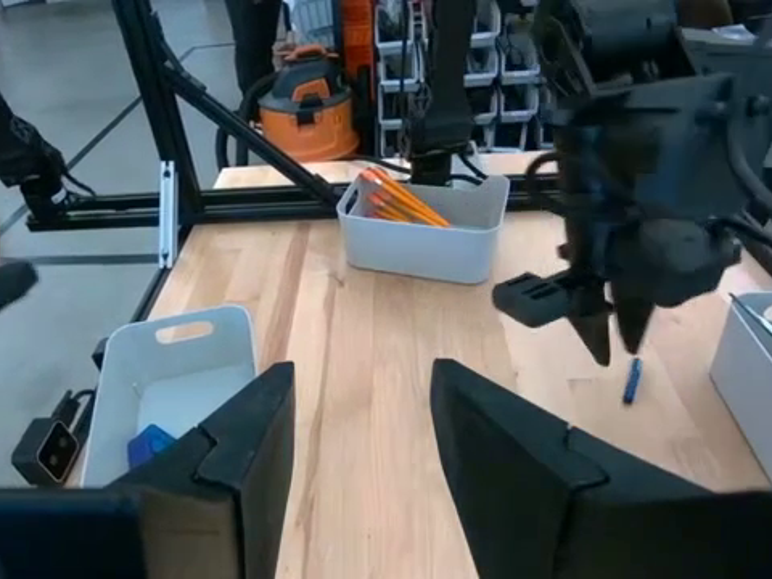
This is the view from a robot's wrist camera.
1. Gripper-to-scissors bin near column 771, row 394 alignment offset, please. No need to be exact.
right 34cm / down 16cm
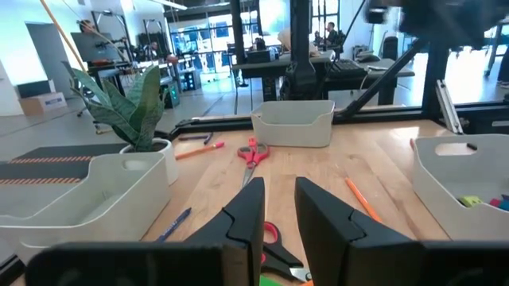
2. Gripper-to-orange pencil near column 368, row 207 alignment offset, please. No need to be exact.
right 15cm / down 15cm
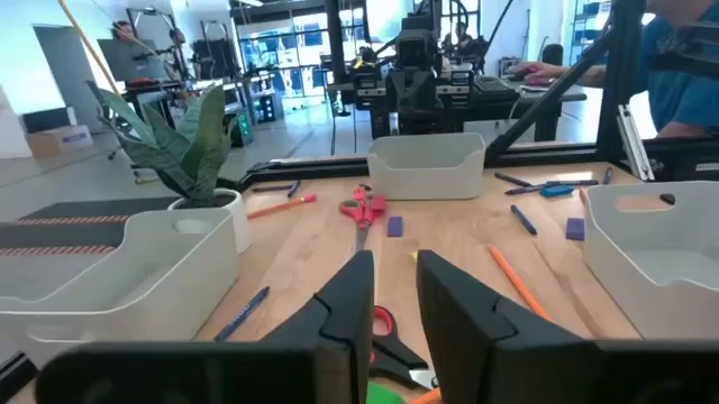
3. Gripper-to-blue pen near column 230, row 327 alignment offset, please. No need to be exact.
left 14cm / down 18cm
